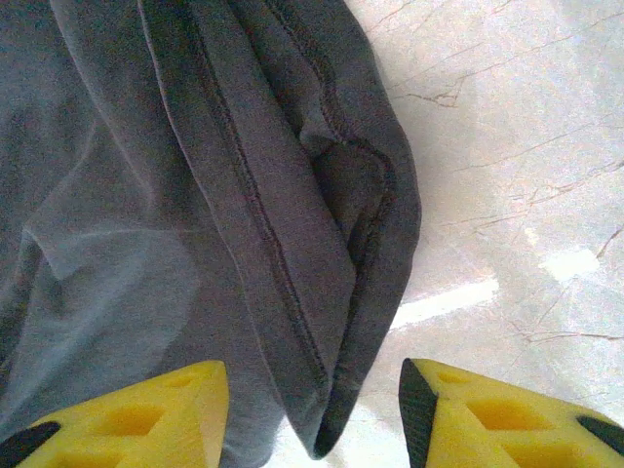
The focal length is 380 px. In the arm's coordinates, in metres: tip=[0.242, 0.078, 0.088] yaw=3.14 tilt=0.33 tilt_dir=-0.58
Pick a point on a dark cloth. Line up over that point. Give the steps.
Dark cloth: pixel (209, 180)
Going straight down, the gripper lands at: (356, 280)
Offset right in the picture ≈ -0.054 m
Offset up in the picture ≈ 0.040 m
Picture right, in the arm's axes = (cos(yaw), sin(yaw)) = (cos(3.14), sin(3.14)) = (-1.000, 0.002)
Picture up, in the arm's axes = (-sin(yaw), cos(yaw)) = (-0.002, -1.000)
Move = offset right · picture right + offset up · picture up = -0.054 · (-1.000, 0.002) + 0.040 · (-0.002, -1.000) = (0.054, -0.040) m
Target = tip + move = (0.242, 0.078) + (0.054, -0.040) = (0.296, 0.038) m
Distance to move = √(0.054² + (-0.040)²) = 0.067 m
Lined up to begin with (within 0.02 m)? 0.067 ≥ 0.02, so no
